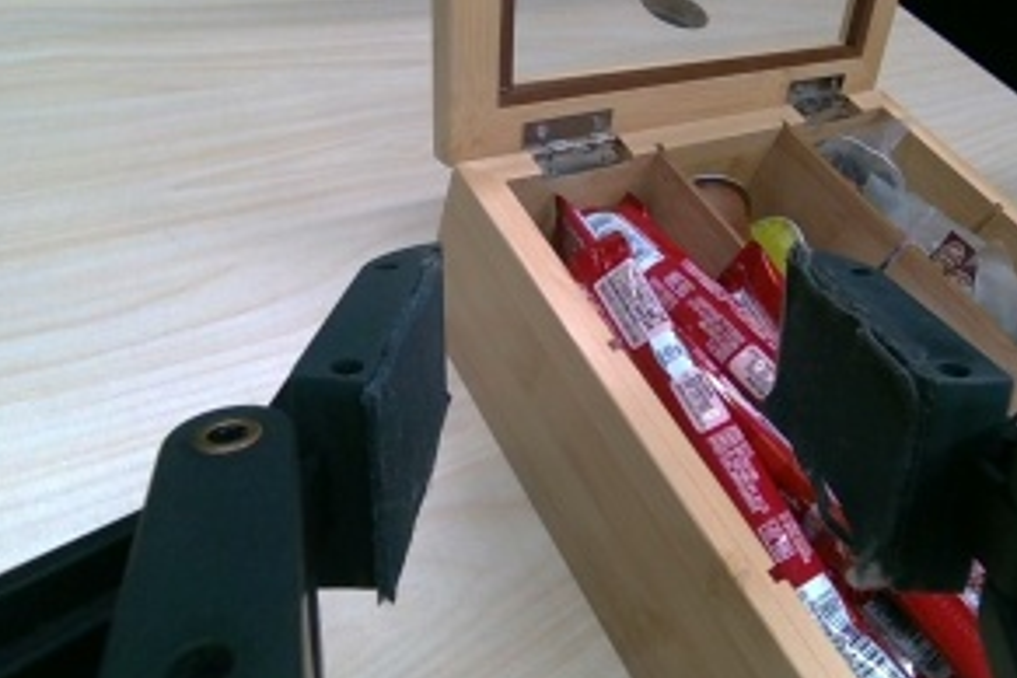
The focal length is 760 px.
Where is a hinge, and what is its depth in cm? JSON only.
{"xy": [574, 145], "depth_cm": 26.7}
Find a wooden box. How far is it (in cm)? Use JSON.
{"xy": [707, 627], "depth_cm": 18.7}
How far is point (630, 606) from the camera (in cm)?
21.5
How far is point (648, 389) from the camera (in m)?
0.202
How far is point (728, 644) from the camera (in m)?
0.181
